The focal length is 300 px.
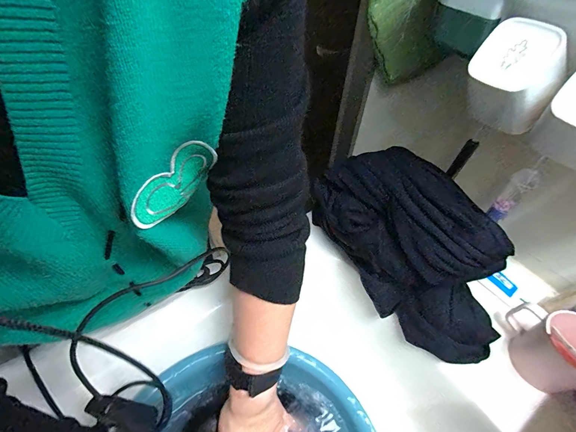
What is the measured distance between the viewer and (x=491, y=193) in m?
0.449

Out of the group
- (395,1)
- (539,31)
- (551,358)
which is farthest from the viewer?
(395,1)

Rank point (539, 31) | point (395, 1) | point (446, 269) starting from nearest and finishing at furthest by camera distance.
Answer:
point (539, 31)
point (446, 269)
point (395, 1)

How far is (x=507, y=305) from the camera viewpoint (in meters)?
0.443

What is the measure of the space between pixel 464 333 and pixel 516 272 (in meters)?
0.193

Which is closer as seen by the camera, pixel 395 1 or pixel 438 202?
pixel 438 202

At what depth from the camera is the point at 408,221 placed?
14.35 inches

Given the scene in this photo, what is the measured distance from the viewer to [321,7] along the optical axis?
0.622 m

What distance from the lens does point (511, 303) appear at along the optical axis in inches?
17.63

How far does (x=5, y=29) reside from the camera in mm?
126

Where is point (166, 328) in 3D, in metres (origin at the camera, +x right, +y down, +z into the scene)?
(-0.174, 0.161, 0.427)

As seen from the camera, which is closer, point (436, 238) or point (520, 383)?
point (436, 238)

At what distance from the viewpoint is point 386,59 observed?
0.523 meters

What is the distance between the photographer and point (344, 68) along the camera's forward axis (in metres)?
0.645

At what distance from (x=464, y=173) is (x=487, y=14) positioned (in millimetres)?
244

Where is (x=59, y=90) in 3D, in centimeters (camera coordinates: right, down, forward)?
(-11.5, -6.4, 15.1)

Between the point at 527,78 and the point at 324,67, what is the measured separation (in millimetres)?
495

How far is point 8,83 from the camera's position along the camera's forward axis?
0.445ft

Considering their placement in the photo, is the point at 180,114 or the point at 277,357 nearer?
the point at 180,114

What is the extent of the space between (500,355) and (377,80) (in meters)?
0.502

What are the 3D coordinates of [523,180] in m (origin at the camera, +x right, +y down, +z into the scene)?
(0.300, -0.045, 0.379)

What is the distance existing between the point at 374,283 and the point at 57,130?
366 millimetres

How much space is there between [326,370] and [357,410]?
58 millimetres
